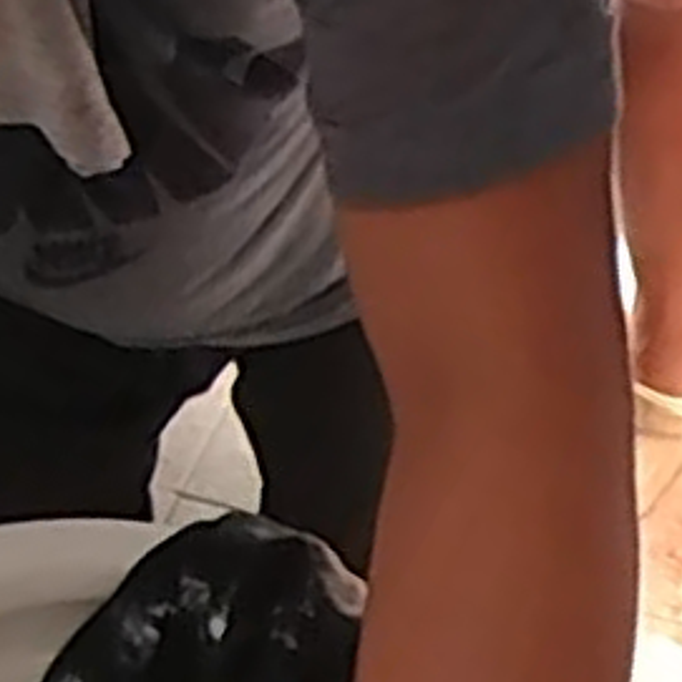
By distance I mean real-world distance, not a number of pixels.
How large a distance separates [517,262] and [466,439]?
2.16 inches

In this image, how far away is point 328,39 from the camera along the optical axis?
446 mm

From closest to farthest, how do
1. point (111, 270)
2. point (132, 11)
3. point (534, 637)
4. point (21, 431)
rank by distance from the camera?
point (534, 637) → point (132, 11) → point (111, 270) → point (21, 431)

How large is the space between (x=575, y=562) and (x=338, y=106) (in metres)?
0.154

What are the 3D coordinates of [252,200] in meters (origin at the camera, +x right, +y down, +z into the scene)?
(-0.042, -0.067, 0.693)

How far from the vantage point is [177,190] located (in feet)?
2.126

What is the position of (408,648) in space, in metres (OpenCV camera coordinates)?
(0.019, 0.089, 0.427)

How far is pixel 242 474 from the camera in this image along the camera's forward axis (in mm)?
1153

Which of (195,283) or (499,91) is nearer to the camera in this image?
(499,91)

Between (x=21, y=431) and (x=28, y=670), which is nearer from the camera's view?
(x=28, y=670)

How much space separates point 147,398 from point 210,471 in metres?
0.198

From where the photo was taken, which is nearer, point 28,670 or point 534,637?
point 534,637

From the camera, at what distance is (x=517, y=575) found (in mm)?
430

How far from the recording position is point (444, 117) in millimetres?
432

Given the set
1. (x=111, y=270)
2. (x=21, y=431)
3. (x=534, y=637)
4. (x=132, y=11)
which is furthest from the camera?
(x=21, y=431)

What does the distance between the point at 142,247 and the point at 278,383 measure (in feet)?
0.959

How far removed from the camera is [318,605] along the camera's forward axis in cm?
57.2

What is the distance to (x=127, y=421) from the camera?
0.956 meters

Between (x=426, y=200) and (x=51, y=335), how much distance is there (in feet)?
1.611

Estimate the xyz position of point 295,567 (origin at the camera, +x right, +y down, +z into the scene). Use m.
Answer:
(-0.018, 0.091, 0.590)

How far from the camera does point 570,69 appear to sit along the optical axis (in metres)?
0.441

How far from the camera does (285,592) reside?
0.587m

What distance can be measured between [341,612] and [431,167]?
0.209 m
